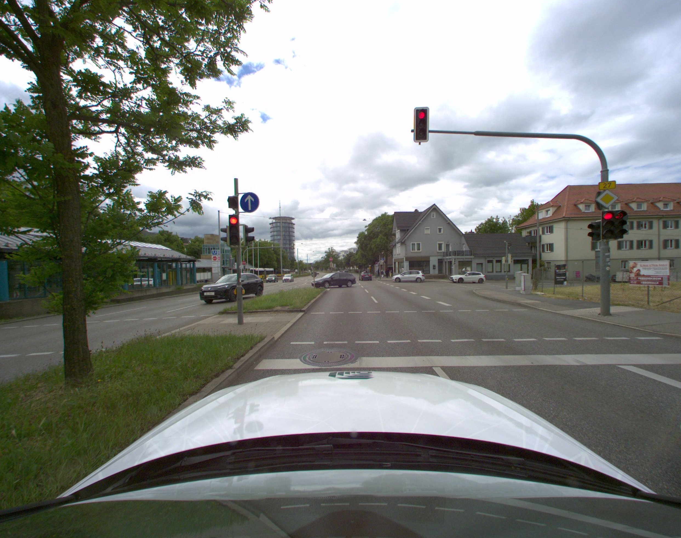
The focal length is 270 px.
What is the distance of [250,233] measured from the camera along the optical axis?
26.0 ft

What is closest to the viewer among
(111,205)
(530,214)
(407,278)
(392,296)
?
(111,205)

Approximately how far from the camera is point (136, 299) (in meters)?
18.6

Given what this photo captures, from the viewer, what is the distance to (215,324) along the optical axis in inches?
316

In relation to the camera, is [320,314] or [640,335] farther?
[320,314]

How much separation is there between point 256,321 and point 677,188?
67899 mm

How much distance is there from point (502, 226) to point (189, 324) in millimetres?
54001

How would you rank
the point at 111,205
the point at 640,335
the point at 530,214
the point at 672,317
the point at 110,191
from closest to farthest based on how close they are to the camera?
1. the point at 110,191
2. the point at 111,205
3. the point at 640,335
4. the point at 672,317
5. the point at 530,214

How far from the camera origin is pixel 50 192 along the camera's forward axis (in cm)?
299

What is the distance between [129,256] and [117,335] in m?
5.18

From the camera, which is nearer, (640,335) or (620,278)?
(640,335)

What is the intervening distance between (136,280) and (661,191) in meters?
67.1

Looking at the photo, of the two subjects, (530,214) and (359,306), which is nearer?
(359,306)

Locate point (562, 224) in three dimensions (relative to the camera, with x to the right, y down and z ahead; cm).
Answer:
(3357, -655, 3926)

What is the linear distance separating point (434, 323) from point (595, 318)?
4945 millimetres

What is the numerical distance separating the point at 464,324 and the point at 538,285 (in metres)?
12.9

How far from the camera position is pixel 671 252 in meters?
38.4

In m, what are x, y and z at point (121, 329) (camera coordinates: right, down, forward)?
(-6.56, 1.81, 8.14)

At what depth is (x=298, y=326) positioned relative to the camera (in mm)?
7495

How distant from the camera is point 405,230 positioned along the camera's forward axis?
1840 inches

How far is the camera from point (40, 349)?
615 cm

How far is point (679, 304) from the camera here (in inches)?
335

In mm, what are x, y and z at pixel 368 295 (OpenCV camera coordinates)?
(1768, 1642, 16599)
